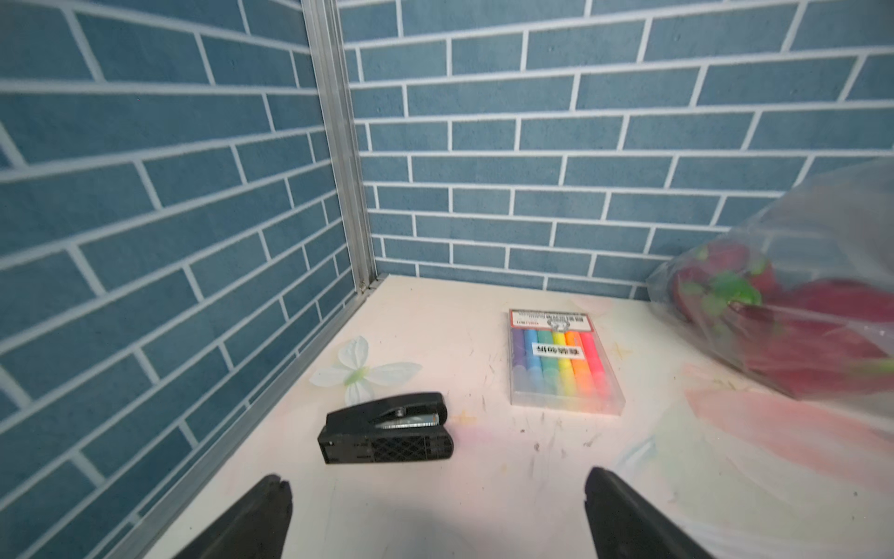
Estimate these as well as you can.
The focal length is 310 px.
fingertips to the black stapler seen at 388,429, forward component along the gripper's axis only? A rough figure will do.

The fingertips would come level with the black stapler seen at 388,429 after a forward move of 4 in.

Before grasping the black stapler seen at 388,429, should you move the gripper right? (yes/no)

no

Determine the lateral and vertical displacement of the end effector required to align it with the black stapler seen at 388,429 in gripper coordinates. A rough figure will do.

In the tool frame, pointing the fingers straight at the black stapler seen at 388,429 calls for a shift of 1 in left and 4 in down.

